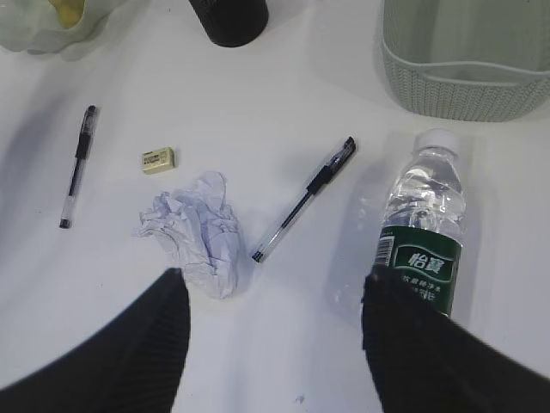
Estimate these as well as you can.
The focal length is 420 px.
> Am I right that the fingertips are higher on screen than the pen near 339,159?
No
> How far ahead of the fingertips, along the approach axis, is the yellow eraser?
Roughly 32.6 cm
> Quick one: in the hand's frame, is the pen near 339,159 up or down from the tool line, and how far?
Down 6.7 cm
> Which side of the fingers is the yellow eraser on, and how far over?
Left 11.7 cm
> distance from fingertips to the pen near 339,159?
Roughly 29.4 cm
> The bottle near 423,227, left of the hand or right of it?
Right
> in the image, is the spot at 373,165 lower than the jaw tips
No
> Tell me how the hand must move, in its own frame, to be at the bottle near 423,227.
Right 11.4 cm, down 8.1 cm and forward 17.0 cm
